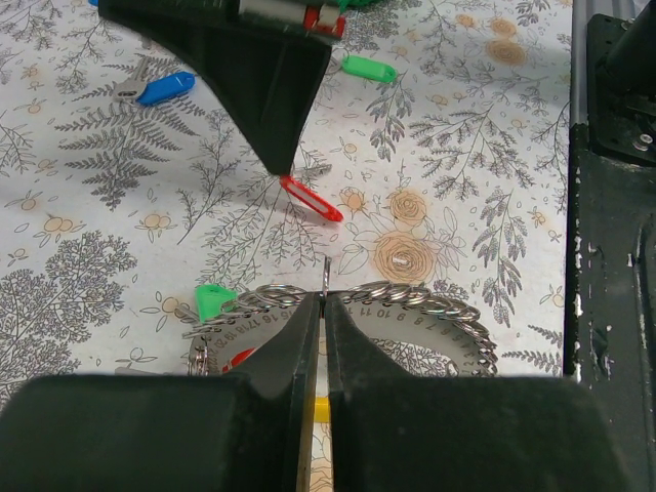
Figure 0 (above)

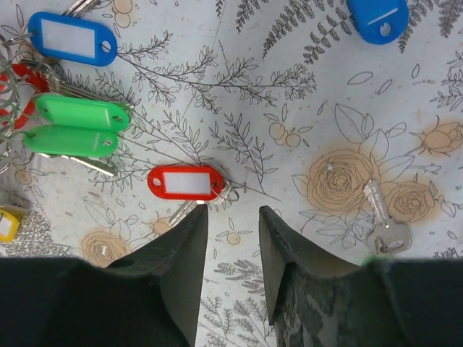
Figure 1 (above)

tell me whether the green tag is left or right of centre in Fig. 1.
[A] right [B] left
[B]
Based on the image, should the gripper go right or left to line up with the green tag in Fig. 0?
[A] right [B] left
[B]
